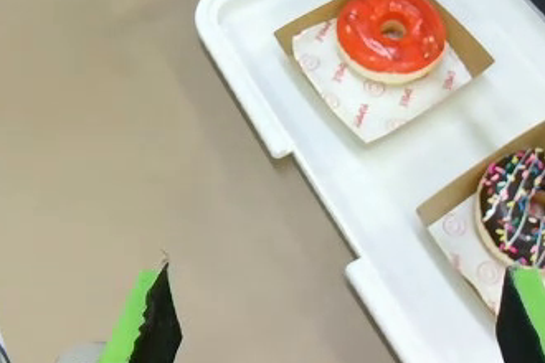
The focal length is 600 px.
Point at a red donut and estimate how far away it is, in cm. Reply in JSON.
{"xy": [392, 28], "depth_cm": 50.0}
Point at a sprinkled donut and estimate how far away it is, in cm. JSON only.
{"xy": [539, 215], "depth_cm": 41.4}
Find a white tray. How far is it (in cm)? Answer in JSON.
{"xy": [425, 309], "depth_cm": 40.7}
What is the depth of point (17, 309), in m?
0.397
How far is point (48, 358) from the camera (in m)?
0.380
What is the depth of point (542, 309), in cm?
11.5
